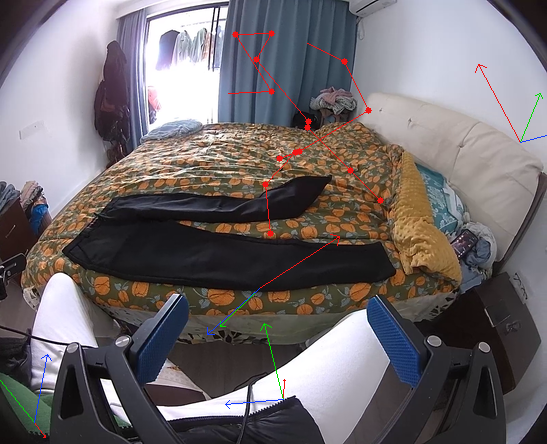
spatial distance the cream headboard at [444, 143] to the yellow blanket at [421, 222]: 63.6 centimeters
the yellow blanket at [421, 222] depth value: 46.7 centimeters
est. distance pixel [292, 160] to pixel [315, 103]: 167.3 centimeters
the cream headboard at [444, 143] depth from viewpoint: 70.4 centimeters
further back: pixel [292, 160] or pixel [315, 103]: pixel [315, 103]
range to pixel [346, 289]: 44.3 centimeters
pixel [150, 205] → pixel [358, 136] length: 132.9 centimeters
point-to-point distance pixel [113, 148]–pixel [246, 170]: 249.5 centimeters
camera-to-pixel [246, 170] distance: 90.1 centimeters
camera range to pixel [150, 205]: 60.0 centimeters
